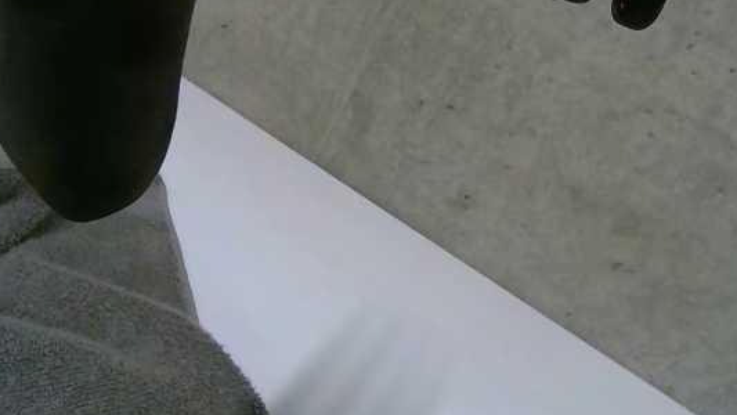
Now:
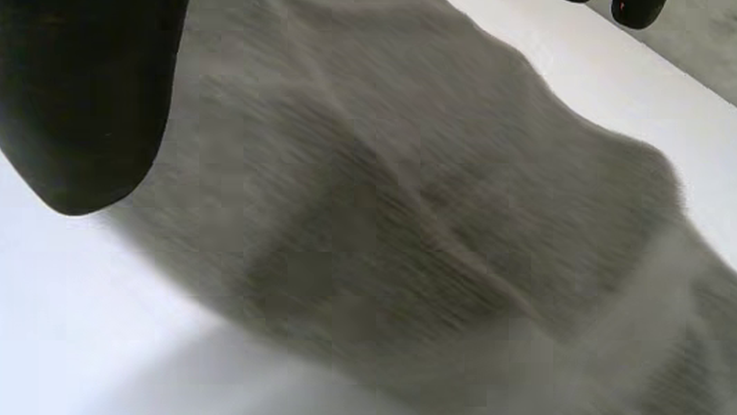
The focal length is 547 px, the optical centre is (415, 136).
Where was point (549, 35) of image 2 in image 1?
[307, 227]
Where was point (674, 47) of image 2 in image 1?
[422, 221]
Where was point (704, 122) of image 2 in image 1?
[449, 295]
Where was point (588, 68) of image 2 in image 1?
[344, 259]
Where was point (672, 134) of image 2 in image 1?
[420, 318]
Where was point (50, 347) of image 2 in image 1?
out of view
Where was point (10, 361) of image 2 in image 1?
out of view
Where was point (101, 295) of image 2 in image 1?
out of view
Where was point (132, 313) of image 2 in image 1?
out of view
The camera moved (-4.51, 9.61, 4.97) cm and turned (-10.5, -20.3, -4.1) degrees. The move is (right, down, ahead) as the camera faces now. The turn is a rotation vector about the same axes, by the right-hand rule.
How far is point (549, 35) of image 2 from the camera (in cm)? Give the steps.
Same point in image 1: (307, 227)
Lens distortion: small
Corrected for the turn = (307, 227) rotated by (10.5, 20.3, 4.1) degrees = (501, 124)
Shift in y = 124 - 35 = 89 px
Pixels from centre = 124 - 136 = -12 px
Depth = (focal length * move down - pixels from centre * move ahead) / shift = (547 * 9.61 - (-12) * 4.97) / 89 = (5256.67 - (-59.64)) / 89 = 5316.31 / 89 = 59.7 cm
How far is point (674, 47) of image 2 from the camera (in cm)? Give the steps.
Same point in image 1: (422, 221)
Lens distortion: small
Corrected for the turn = (422, 221) rotated by (10.5, 20.3, 4.1) degrees = (621, 129)
Shift in y = 129 - 47 = 82 px
Pixels from centre = 129 - 136 = -7 px
Depth = (focal length * move down - pixels from centre * move ahead) / shift = (547 * 9.61 - (-7) * 4.97) / 82 = (5256.67 - (-34.79)) / 82 = 5291.46 / 82 = 64.5 cm
